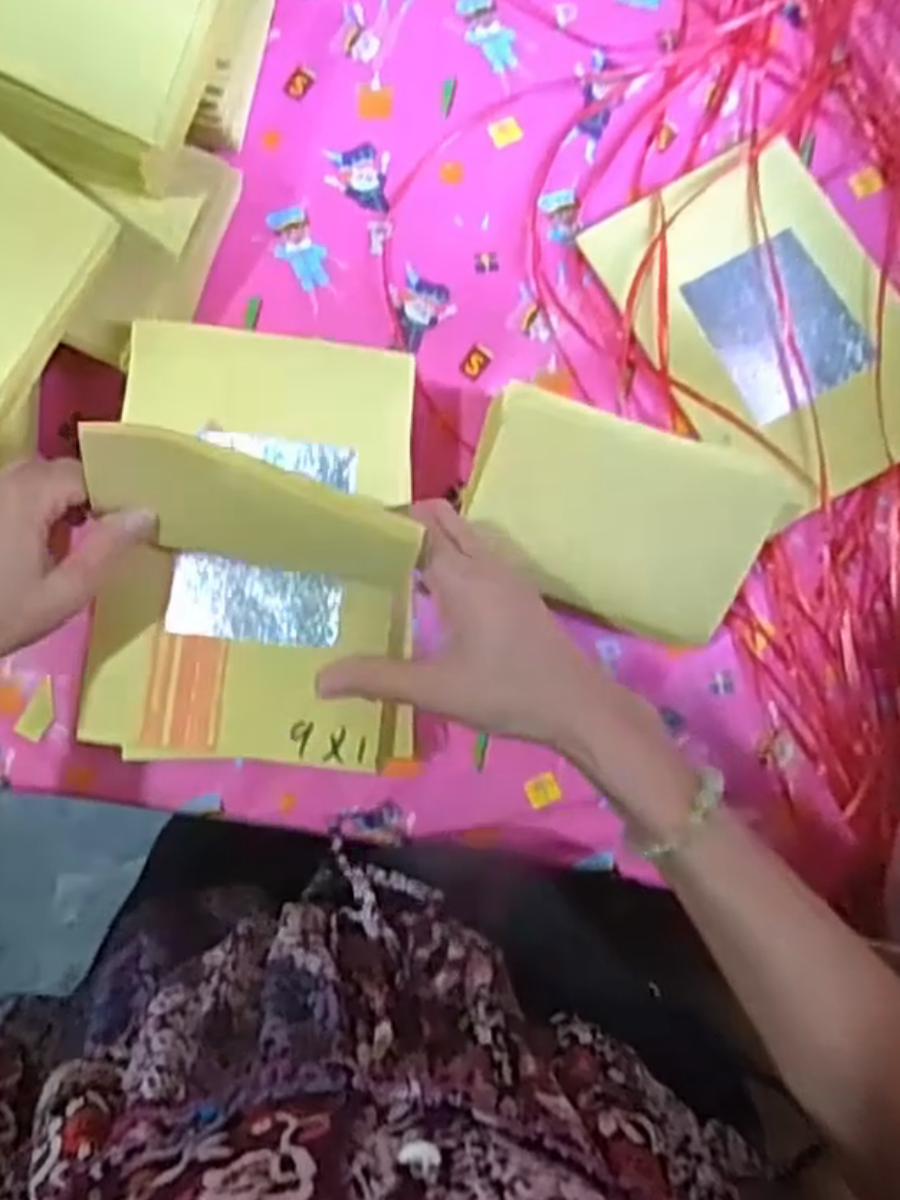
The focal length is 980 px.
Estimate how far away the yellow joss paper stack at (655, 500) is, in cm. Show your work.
Edges: (486, 412), (805, 512)
Physical span ~ 20.0 cm
Apparent span = sqrt((805 - 486)**2 + (512 - 412)**2) = 334 px
Depth = focal length * physical span / apparent span = 980 * 20.0 / 334 = 58.7 cm
